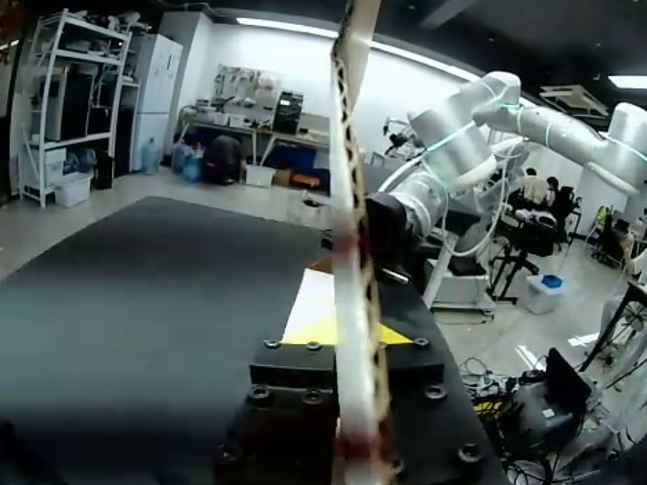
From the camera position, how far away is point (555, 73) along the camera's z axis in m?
3.40

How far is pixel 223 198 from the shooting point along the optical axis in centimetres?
320.7

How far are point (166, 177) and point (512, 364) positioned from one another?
4.16m

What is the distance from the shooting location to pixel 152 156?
3385 mm

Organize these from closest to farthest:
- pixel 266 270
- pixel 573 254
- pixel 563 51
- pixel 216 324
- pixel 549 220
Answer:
pixel 216 324 < pixel 266 270 < pixel 549 220 < pixel 563 51 < pixel 573 254

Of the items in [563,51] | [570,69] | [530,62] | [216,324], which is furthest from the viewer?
[530,62]

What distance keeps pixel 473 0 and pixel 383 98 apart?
235.9 centimetres

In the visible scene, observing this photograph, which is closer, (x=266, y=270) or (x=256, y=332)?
(x=256, y=332)

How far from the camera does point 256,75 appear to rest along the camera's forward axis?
4.24 m

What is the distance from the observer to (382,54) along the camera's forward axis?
13.505 feet

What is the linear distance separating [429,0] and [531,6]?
1.50m

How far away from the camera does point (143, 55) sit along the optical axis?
2.70 meters

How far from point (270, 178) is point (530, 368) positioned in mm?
3714

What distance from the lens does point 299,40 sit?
404.7 centimetres

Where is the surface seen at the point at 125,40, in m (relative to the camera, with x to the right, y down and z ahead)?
(-2.389, -2.197, 2.173)

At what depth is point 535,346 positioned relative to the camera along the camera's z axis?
5.178 feet

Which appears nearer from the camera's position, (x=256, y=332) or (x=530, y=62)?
(x=256, y=332)

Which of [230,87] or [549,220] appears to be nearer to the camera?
[549,220]

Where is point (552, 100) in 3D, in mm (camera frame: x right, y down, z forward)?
(4380, -2628, 3822)

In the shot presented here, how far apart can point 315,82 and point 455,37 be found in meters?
2.53

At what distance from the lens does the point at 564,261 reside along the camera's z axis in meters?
3.60

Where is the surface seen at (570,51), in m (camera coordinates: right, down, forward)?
(3.769, -2.827, 2.512)

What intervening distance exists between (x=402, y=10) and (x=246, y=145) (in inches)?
132.61
